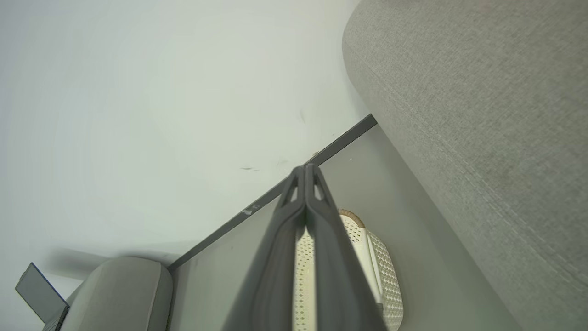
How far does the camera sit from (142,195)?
0.756m

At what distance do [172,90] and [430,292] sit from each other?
25.88 inches

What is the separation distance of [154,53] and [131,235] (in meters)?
0.813

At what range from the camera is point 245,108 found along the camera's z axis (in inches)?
22.24

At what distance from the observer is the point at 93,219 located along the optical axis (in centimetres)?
81.5

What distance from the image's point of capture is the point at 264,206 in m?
0.867

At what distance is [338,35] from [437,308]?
54.2 cm

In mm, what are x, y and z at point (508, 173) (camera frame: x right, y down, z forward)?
(127, 5, 130)

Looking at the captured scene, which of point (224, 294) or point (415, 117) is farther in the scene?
point (224, 294)

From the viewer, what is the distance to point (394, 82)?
0.230 m

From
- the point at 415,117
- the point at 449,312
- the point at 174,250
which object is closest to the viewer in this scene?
the point at 415,117

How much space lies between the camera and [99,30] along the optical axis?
1.306ft

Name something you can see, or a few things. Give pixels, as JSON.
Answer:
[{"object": "dark flat panel", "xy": [38, 293]}]

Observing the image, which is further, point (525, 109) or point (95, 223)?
point (95, 223)

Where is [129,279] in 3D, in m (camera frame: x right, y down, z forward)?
(-0.713, 0.504, 0.960)

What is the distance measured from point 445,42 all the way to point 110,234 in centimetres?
119.4

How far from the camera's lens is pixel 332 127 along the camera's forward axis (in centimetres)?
64.3

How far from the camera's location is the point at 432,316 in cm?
37.5
